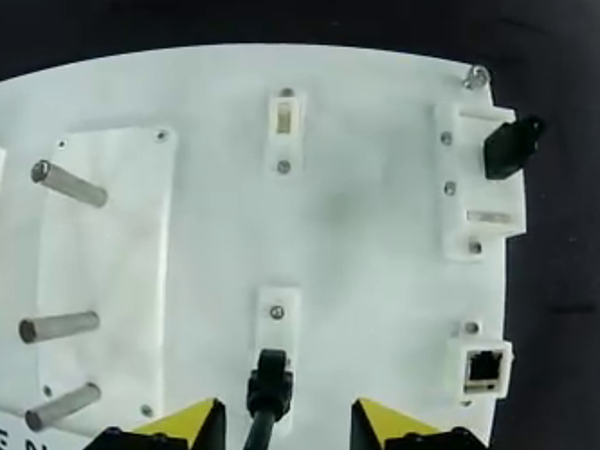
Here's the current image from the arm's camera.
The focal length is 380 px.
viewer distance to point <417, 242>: 14.5 centimetres
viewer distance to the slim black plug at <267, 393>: 9.9 centimetres
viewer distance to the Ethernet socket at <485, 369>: 12.1 centimetres
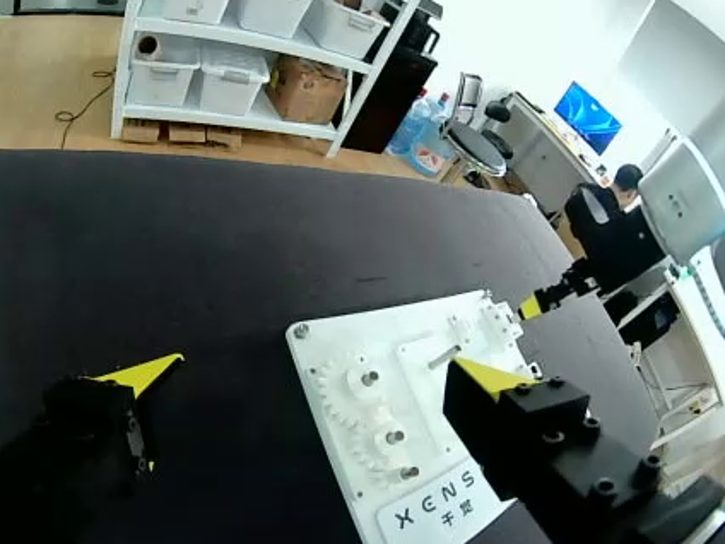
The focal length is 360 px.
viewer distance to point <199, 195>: 33.9 centimetres
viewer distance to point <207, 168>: 36.6 centimetres
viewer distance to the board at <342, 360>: 30.9 centimetres
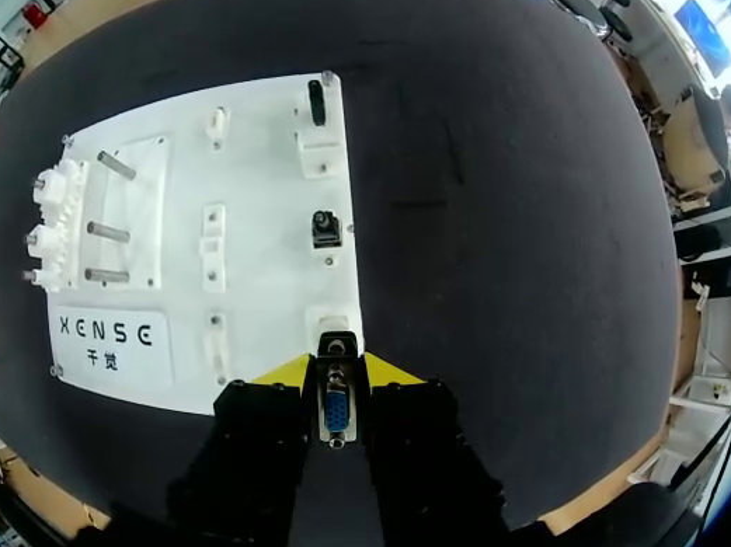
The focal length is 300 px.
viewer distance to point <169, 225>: 17.7 centimetres
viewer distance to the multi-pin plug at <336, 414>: 9.8 centimetres
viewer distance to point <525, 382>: 20.6 centimetres
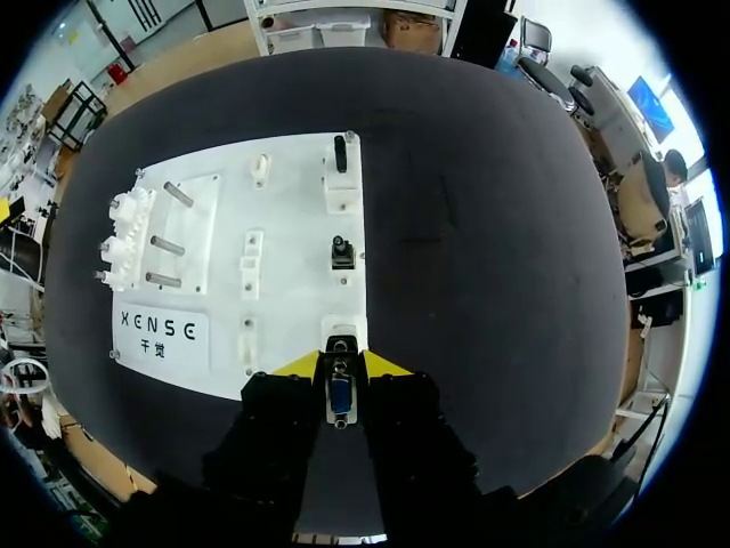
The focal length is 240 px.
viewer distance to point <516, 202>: 21.5 centimetres
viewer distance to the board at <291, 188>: 20.4 centimetres
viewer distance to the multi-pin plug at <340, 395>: 9.5 centimetres
